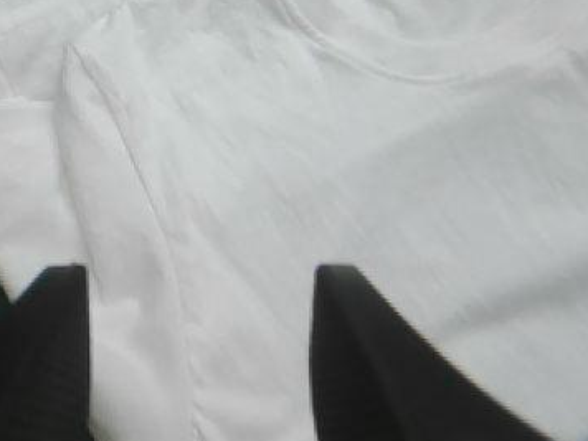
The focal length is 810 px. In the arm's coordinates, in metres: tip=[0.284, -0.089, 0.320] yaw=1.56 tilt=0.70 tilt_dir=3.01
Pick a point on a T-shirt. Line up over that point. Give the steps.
T-shirt: at (464, 99)
Where the gripper would land: (154, 365)
Error right in the image ≈ 0.158 m
Error up in the image ≈ 0.123 m
Image right, in the arm's axes = (cos(yaw), sin(yaw)) = (cos(1.56), sin(1.56)) = (0.011, 1.000)
Image up, in the arm's axes = (-sin(yaw), cos(yaw)) = (-1.000, 0.011)
Move = error right * image right + error up * image up = 0.158 * (0.011, 1.000) + 0.123 * (-1.000, 0.011) = (-0.121, 0.159) m
Target = tip + move = (0.284, -0.089) + (-0.121, 0.159) = (0.163, 0.070) m
Length of the move = sqrt((-0.121)^2 + 0.159^2) = 0.200 m
Already lined up (within 0.02 m)? 0.200 >= 0.02, so no
